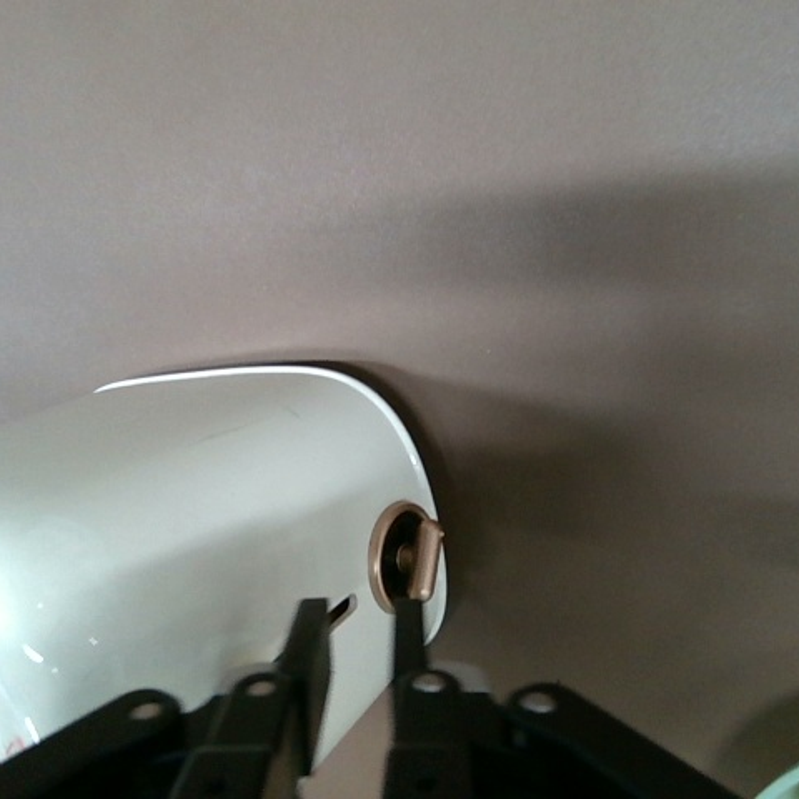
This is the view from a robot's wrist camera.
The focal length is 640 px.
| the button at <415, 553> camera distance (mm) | 234 |
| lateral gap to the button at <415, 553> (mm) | 13 right |
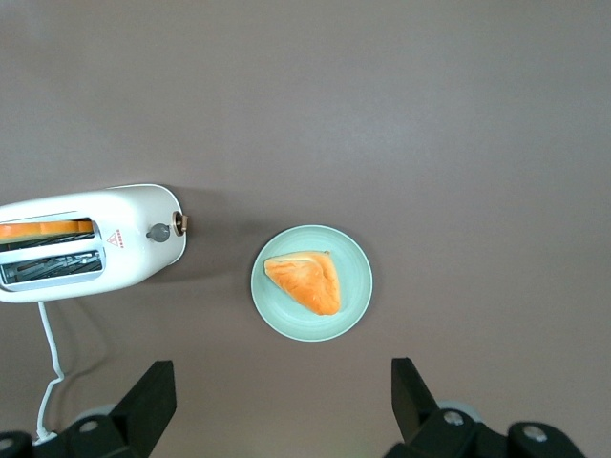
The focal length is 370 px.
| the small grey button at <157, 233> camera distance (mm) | 471 |
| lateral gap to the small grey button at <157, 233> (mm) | 188 left |
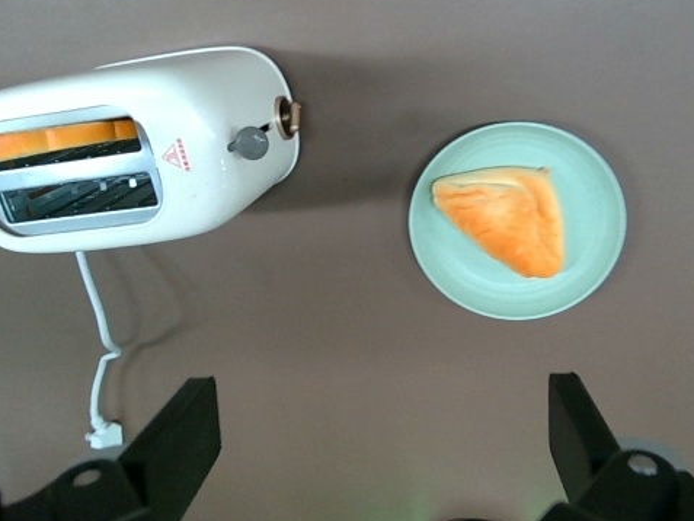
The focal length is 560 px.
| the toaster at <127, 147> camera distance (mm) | 413 |
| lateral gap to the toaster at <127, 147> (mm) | 212 left |
